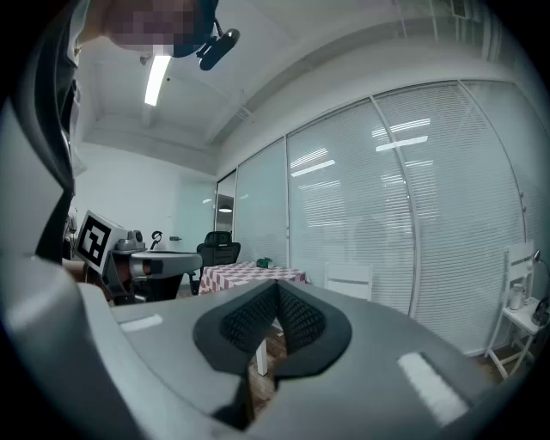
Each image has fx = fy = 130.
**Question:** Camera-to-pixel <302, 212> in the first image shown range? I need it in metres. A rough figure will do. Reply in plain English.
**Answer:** Close to 1.3 metres.

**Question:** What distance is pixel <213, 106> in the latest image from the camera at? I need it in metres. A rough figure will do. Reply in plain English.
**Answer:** About 2.2 metres.

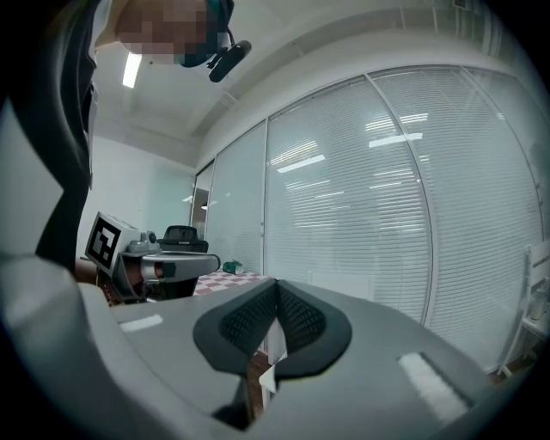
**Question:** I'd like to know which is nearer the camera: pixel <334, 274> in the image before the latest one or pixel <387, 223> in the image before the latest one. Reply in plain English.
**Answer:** Closer: pixel <387, 223> in the image before the latest one

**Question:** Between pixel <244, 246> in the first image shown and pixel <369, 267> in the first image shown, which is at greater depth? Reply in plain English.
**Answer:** That's pixel <244, 246> in the first image shown.

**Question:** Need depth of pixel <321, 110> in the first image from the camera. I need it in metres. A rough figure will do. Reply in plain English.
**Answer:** Its depth is about 1.3 metres.

